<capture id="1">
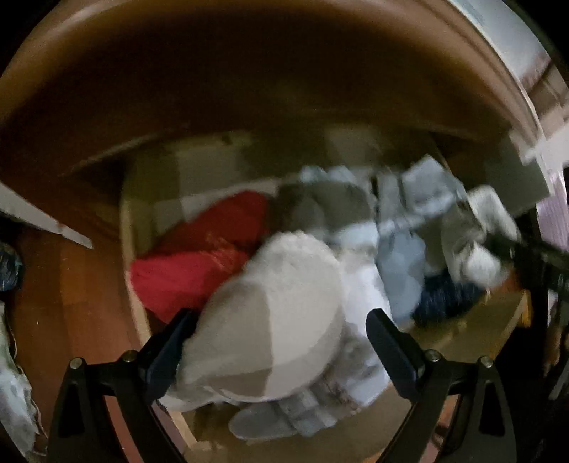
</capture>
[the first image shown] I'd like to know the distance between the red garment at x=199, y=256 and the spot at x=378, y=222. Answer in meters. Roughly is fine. 0.19m
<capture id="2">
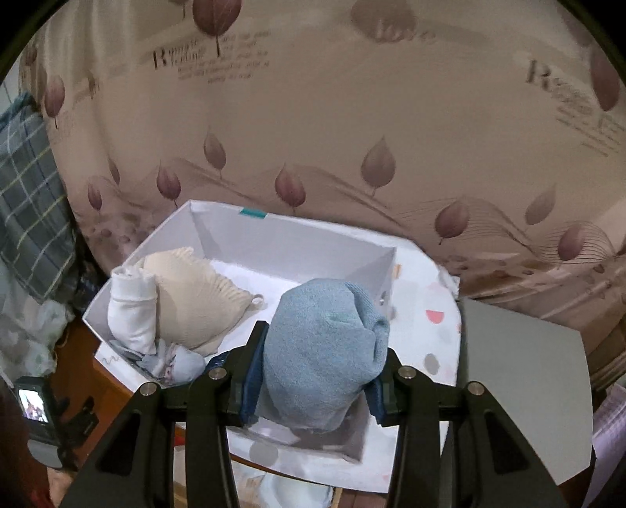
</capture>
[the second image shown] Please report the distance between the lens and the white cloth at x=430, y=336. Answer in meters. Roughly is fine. 0.31m
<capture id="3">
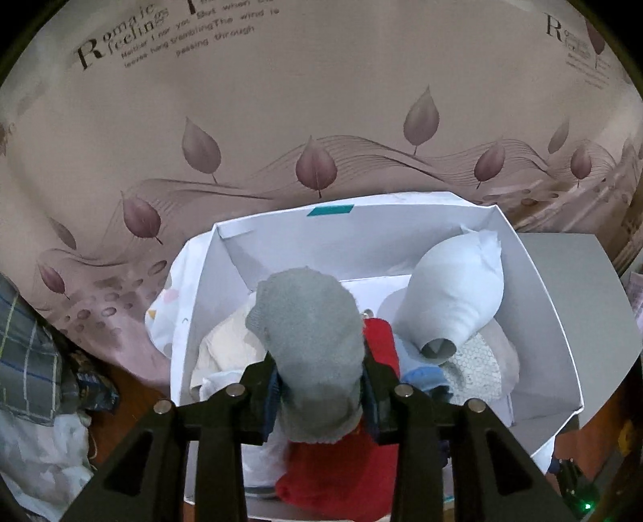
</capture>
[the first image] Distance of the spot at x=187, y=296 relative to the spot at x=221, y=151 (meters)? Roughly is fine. 0.18m
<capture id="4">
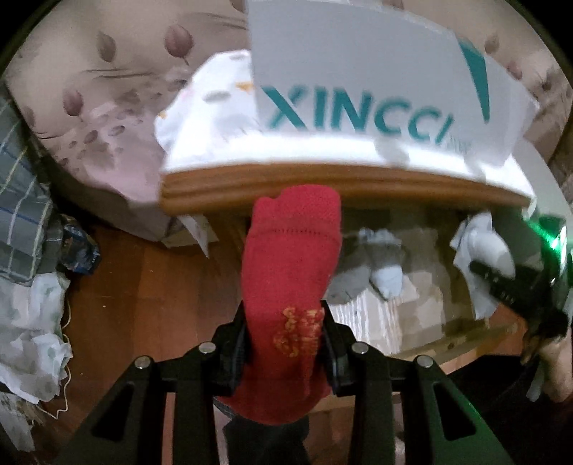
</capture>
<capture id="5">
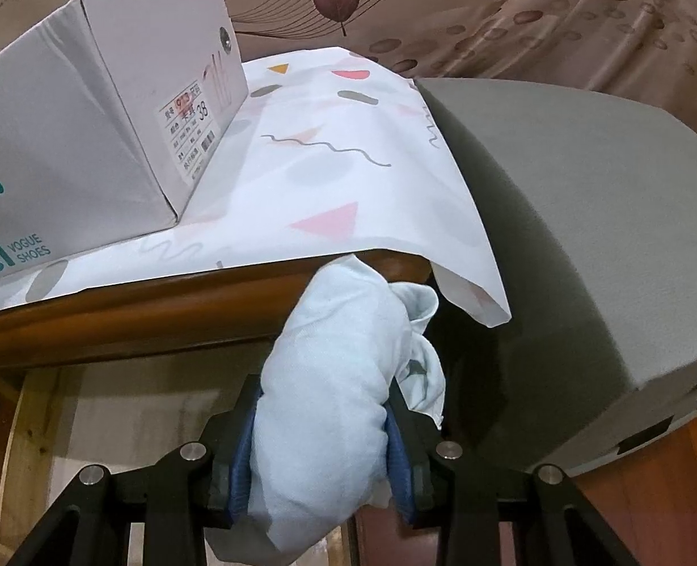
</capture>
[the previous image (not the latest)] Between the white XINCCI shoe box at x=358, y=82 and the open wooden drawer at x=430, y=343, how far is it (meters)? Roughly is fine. 0.40m
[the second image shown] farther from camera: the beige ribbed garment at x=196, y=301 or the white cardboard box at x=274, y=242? The white cardboard box
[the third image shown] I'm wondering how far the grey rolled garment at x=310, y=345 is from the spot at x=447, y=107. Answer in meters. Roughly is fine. 0.36m
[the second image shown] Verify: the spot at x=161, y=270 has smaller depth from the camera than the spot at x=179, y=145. Yes
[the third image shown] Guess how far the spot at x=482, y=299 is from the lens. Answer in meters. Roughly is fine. 0.17m
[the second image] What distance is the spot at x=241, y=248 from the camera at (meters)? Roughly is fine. 0.33m
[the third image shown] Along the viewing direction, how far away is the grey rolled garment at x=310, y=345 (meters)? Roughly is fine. 0.09m
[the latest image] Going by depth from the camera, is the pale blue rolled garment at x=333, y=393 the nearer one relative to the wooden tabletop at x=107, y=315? Yes
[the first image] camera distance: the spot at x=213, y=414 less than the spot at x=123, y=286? Yes
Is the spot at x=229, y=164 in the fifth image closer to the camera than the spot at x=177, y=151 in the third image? Yes
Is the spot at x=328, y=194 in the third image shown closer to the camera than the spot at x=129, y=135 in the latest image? No
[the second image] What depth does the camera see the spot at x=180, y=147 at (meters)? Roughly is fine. 0.38m
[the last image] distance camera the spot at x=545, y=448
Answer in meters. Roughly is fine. 0.18m
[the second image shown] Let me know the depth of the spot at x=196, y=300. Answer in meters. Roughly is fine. 0.26m
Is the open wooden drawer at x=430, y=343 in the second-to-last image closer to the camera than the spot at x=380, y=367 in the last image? No
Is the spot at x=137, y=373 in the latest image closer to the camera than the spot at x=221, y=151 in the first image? No
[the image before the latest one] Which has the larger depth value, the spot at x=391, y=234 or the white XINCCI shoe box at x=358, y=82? The spot at x=391, y=234
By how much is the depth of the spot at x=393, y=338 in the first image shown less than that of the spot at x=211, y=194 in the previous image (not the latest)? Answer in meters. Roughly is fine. 0.07m
